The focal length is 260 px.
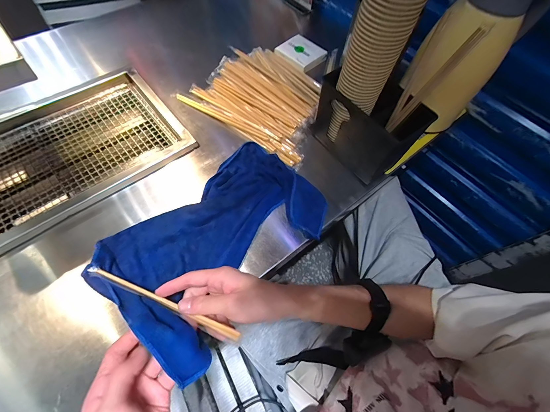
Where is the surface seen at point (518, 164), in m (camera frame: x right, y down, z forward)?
(0.529, -0.090, 0.566)

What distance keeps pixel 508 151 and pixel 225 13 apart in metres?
1.202

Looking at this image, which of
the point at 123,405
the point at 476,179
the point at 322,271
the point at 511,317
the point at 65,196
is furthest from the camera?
the point at 322,271

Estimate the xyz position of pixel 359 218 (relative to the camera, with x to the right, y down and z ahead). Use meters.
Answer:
(0.212, 0.031, 0.651)

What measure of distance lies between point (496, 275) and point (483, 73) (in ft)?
1.936

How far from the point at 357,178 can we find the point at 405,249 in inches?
7.55

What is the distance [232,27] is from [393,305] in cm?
132.2

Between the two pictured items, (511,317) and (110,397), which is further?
(511,317)

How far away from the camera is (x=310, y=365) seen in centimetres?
46.3

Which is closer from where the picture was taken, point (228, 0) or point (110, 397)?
point (110, 397)

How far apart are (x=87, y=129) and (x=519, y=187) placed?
942mm

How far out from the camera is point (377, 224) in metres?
0.614

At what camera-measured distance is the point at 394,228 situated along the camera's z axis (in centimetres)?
57.5

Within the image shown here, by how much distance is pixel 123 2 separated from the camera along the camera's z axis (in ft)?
3.162

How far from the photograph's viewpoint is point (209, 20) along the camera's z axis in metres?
1.262

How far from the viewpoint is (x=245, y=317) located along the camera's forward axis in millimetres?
301

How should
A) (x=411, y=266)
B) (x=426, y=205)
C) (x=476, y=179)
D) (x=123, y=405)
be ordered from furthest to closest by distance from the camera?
1. (x=426, y=205)
2. (x=476, y=179)
3. (x=411, y=266)
4. (x=123, y=405)

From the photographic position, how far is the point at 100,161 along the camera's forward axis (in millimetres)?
504

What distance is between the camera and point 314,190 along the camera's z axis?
474 mm

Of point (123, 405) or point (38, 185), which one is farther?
point (38, 185)

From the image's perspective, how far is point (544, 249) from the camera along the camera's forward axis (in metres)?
0.609

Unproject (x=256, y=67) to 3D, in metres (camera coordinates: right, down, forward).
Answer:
(-0.043, -0.319, 0.598)

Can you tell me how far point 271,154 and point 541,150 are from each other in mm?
545
